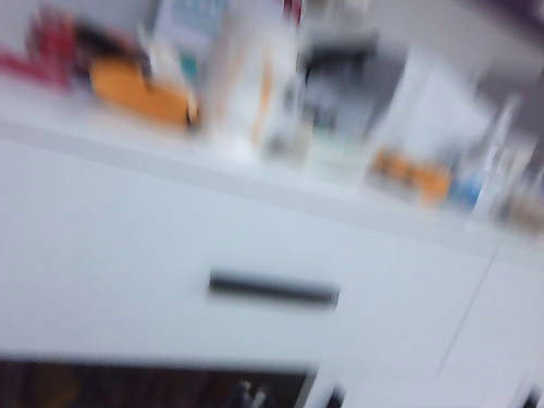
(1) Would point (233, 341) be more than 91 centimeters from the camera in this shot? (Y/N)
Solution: N
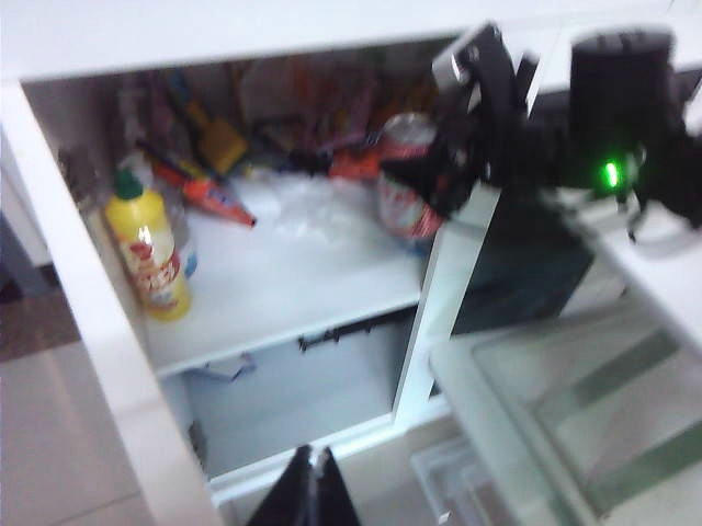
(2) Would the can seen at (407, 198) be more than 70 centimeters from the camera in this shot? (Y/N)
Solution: N
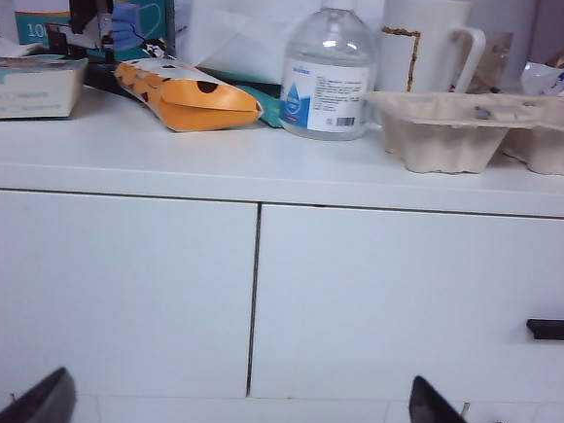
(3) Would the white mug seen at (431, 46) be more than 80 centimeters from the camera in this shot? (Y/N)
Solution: N
